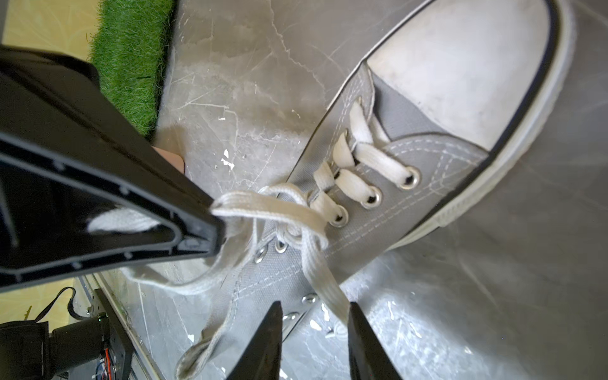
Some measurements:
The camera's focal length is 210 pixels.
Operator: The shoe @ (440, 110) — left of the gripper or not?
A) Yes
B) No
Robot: B
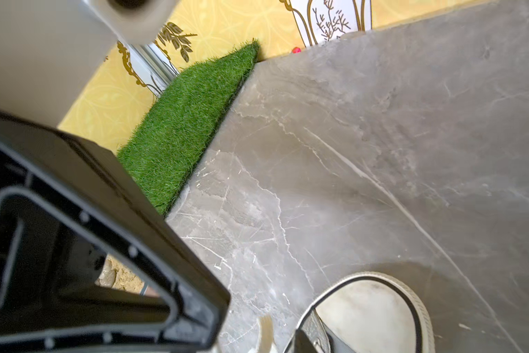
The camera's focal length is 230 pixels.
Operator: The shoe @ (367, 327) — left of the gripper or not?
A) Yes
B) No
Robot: B
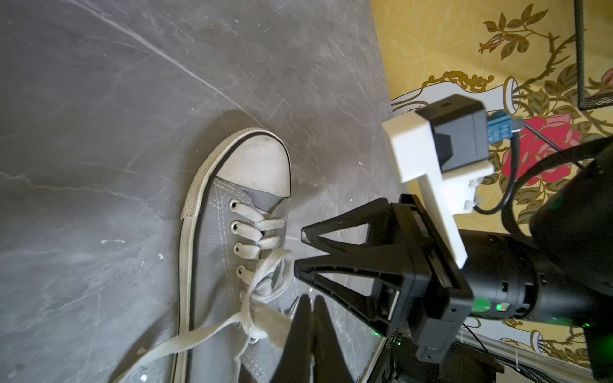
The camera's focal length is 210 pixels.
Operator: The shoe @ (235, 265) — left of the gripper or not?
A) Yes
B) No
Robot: A
